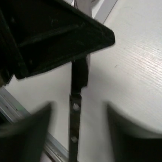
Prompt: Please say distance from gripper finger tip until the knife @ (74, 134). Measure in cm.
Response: About 3.6 cm from the knife @ (74, 134).

